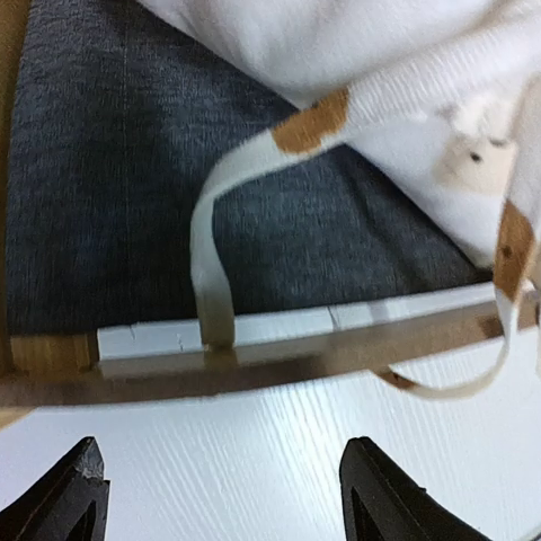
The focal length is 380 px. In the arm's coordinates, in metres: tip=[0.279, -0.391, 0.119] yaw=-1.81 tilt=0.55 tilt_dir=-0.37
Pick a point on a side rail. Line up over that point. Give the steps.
Side rail: at (251, 363)
Spot straight below the gripper: (212, 380)
Gap right in the picture ≈ 0.009 m
Gap up in the picture ≈ 0.024 m
Picture right, in the arm's axes = (cos(yaw), sin(yaw)) = (cos(-1.81), sin(-1.81)) = (-0.237, -0.972)
Picture up, in the arm's axes = (-sin(yaw), cos(yaw)) = (0.972, -0.237)
Move = gap right × picture right + gap up × picture up = 0.009 × (-0.237, -0.972) + 0.024 × (0.972, -0.237) = (0.021, -0.014) m
Target = tip + move = (0.279, -0.391) + (0.021, -0.014) = (0.300, -0.405) m
Distance to move = √(0.021² + (-0.014)²) = 0.025 m
Lined up before the move (within 0.02 m)? 0.025 ≥ 0.02, so no
